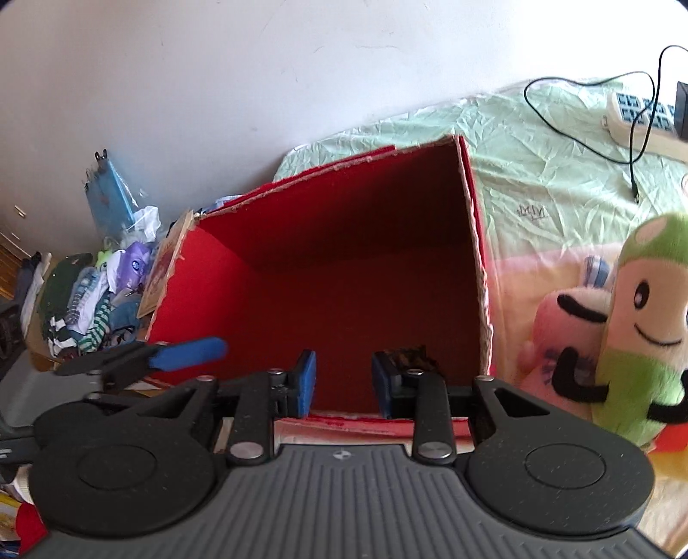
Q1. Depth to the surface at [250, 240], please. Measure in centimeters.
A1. 36 cm.

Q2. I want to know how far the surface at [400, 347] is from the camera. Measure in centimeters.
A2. 28 cm.

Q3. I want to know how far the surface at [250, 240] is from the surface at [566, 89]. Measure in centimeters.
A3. 51 cm.

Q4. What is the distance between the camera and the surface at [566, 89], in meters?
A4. 0.34 m.

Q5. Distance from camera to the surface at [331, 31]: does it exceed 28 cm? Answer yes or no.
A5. Yes.

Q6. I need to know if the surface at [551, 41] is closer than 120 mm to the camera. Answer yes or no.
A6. No.

